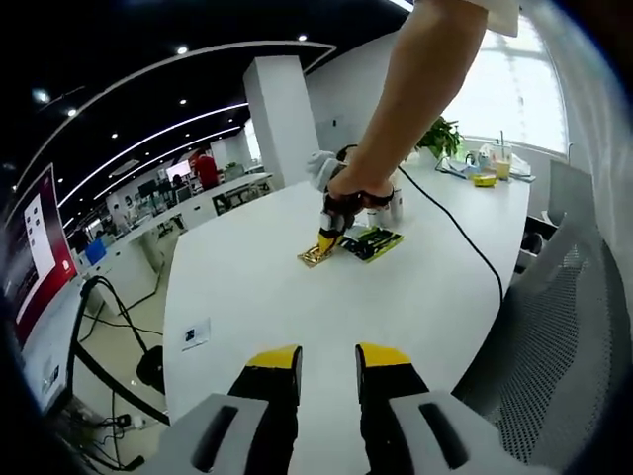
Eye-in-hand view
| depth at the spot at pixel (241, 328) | 29.1 centimeters. |
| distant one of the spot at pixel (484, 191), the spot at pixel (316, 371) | The spot at pixel (484, 191). |
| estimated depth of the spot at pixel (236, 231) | 68.9 centimeters. |
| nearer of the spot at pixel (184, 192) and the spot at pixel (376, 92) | The spot at pixel (376, 92). |
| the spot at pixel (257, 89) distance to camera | 217.2 centimeters. |
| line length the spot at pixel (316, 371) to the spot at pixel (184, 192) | 424.7 centimeters. |
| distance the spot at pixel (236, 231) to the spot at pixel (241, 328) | 47.7 centimeters. |
